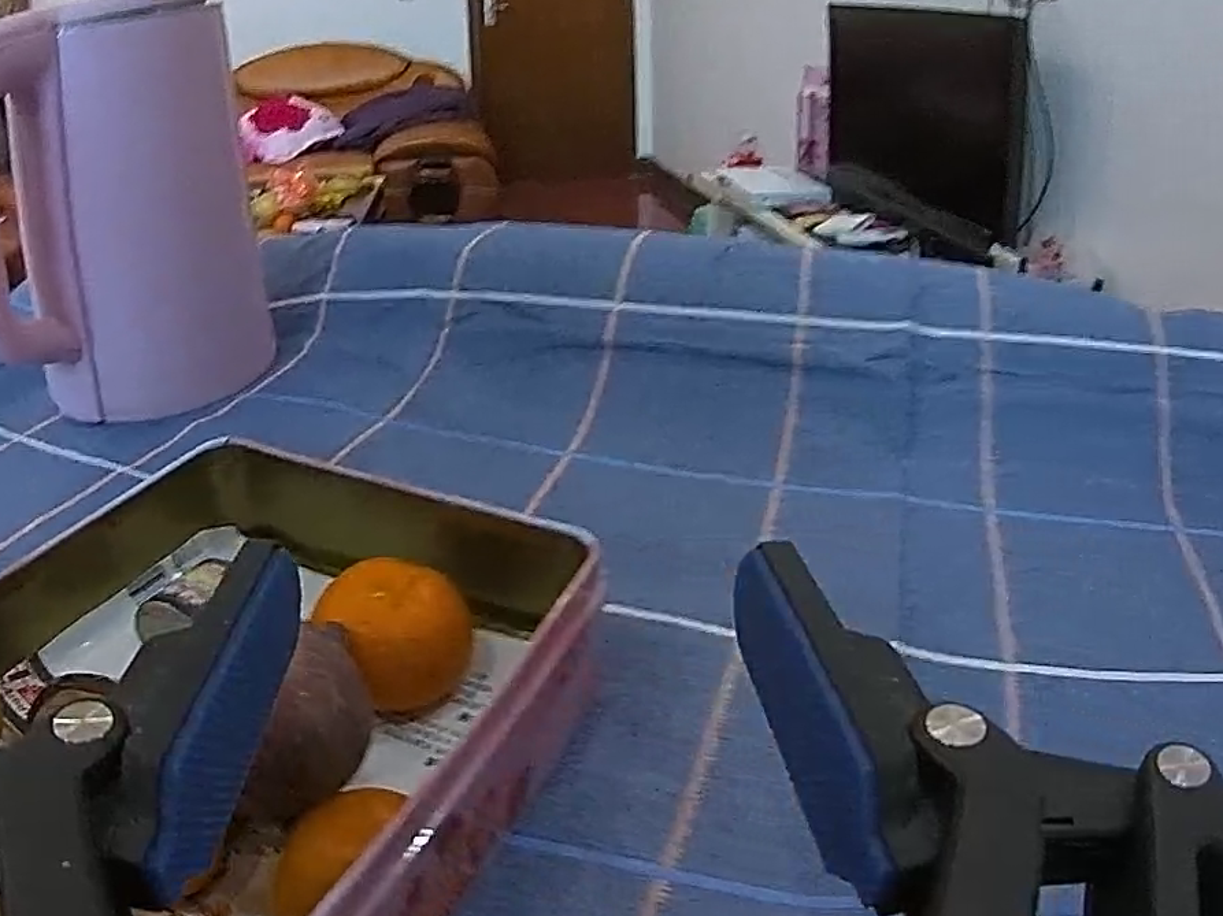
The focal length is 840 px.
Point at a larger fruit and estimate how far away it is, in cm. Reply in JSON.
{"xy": [407, 625], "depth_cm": 21.2}
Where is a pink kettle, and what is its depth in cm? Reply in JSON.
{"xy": [133, 217], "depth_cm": 37.0}
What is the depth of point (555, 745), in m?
0.199
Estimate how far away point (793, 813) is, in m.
0.176
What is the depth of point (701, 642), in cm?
24.0
